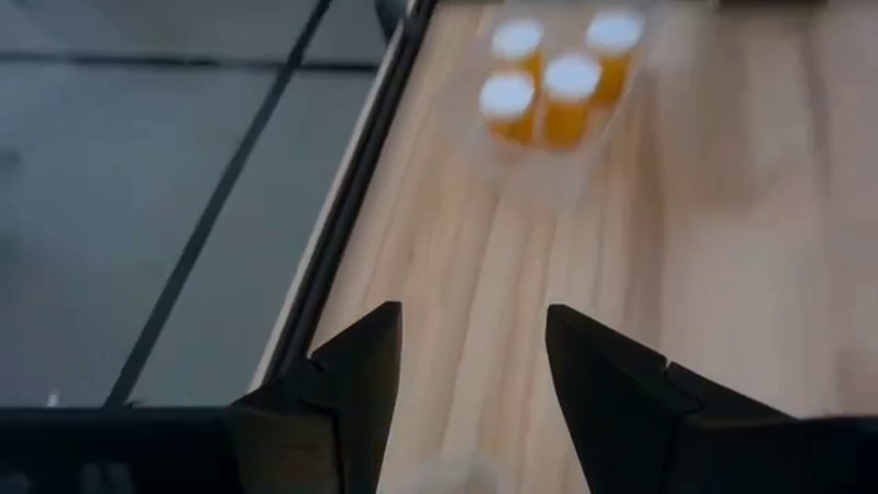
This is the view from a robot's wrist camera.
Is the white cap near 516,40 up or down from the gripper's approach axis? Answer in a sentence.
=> To aim directly at the white cap near 516,40, the end effector must shift, in its own frame, up.
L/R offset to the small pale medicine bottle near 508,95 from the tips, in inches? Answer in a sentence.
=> With respect to the gripper tips, the lateral displacement of the small pale medicine bottle near 508,95 is 1.7in to the right.
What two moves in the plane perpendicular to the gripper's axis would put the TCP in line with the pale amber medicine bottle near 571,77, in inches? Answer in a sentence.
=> To center the pale amber medicine bottle near 571,77 on the tool axis, the gripper moves 3.7in to the right and 2.6in up.
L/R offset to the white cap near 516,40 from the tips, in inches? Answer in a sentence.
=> With respect to the gripper tips, the lateral displacement of the white cap near 516,40 is 2.2in to the right.
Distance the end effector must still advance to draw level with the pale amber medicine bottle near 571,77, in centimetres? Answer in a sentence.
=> Along the gripper's pointing direction, the pale amber medicine bottle near 571,77 lies ahead of the fingertips by 29.4cm.
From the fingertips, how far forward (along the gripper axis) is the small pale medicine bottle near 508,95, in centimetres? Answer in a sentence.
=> Moving straight along its axis, the tool tip reaches the level of the small pale medicine bottle near 508,95 after 29.5cm.
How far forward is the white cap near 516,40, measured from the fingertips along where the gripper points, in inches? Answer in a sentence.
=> The axial distance from the jaws to the white cap near 516,40 is 13.4in.
